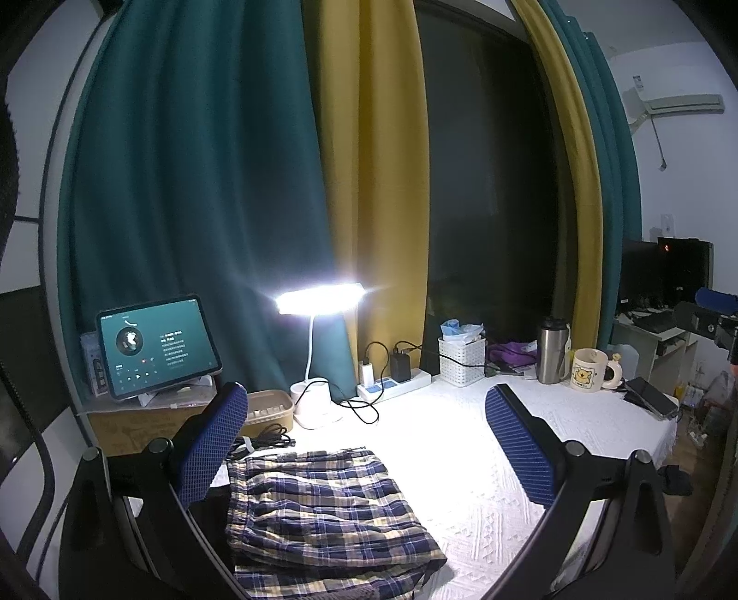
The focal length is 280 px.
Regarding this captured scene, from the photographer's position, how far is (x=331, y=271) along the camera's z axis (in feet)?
1.709

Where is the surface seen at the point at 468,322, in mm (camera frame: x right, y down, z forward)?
(286, 49, 765)

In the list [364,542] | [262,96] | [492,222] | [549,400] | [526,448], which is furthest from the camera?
[492,222]

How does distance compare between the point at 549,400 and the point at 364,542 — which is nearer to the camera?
the point at 364,542

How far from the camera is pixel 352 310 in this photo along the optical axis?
58.7 centimetres

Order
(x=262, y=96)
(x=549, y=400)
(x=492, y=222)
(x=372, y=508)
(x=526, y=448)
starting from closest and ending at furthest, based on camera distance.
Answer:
(x=526, y=448)
(x=372, y=508)
(x=262, y=96)
(x=549, y=400)
(x=492, y=222)

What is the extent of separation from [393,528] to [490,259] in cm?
79.8

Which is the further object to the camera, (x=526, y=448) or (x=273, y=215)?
(x=273, y=215)

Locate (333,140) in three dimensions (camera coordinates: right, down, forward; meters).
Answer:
(-0.065, -0.313, 0.471)

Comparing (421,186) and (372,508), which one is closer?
(372,508)

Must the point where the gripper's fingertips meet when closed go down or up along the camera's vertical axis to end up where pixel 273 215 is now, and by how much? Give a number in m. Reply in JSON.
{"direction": "up", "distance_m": 0.205}

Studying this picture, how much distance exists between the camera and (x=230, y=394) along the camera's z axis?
0.093 m

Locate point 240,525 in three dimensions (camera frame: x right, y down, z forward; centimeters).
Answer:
(-15.4, 26.7, 24.1)

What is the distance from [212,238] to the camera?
0.487 m

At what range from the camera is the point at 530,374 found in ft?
2.125

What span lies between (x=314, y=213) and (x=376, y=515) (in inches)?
19.45

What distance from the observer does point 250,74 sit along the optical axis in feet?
1.346

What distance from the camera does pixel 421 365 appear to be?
30.20 inches

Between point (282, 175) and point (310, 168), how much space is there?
0.054m

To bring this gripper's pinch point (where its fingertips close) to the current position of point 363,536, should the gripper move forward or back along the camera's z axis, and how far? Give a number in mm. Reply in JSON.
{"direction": "forward", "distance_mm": 115}

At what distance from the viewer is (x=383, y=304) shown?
2.196ft

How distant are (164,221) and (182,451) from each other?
569mm

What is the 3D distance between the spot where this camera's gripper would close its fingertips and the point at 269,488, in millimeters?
299

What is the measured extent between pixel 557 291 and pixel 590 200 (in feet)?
1.172

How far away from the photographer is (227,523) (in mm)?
237

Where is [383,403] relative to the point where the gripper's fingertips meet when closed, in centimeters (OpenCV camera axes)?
(3.8, 19.8, 51.5)

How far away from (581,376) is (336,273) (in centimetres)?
60.9
